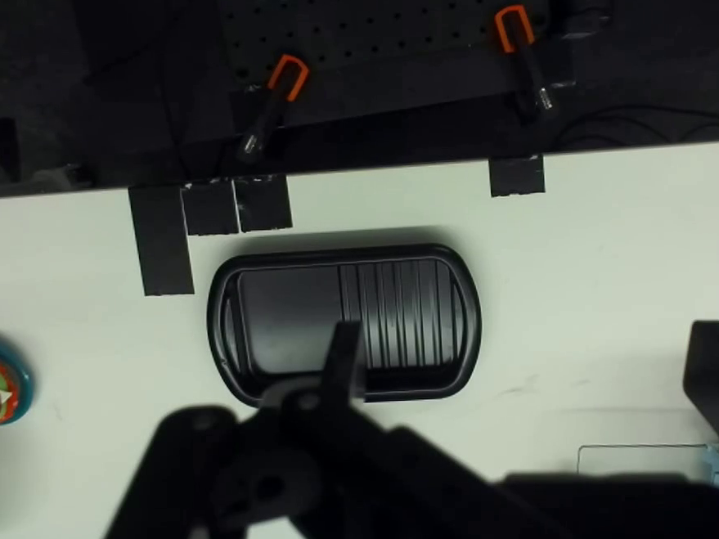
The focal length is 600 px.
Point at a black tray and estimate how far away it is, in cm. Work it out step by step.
Location: (400, 287)
Opposite edges: (209, 334), (480, 318)
Size in pixels = sqrt((480 - 209)**2 + (334 - 318)**2) = 271 px
True size ~ 26.1 cm
Distance from the camera = focal length * true size / size in pixels = 600 * 26.1 / 271 = 57.8 cm
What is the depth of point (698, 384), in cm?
15.3
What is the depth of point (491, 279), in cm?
57.7
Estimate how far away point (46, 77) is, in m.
1.355
